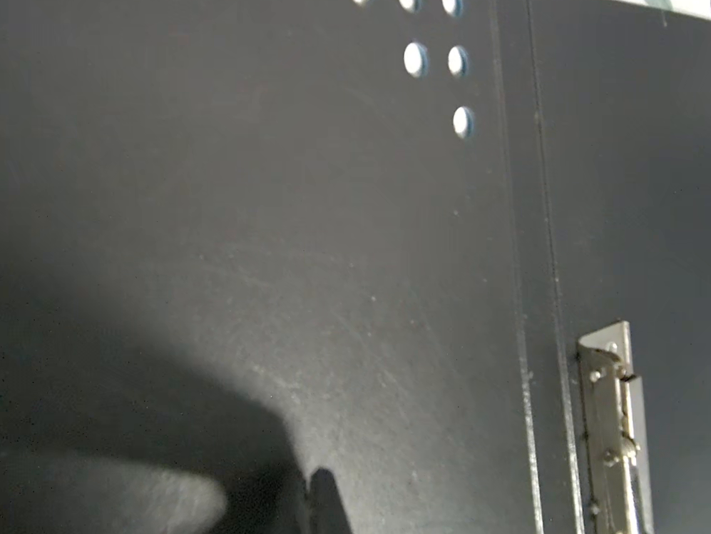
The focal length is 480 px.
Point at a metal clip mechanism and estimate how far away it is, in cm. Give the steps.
Position in the image: (612, 388)
Edges: (591, 490), (649, 484)
Size in pixels = √((649 - 591)² + (490 - 484)²) = 58 px
Real size ≈ 1.9 cm
Distance = focal length · real size / size in pixels = 480 · 1.9 / 58 = 15.7 cm
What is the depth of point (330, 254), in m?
0.103
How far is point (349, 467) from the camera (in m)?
0.104
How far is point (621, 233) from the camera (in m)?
0.163
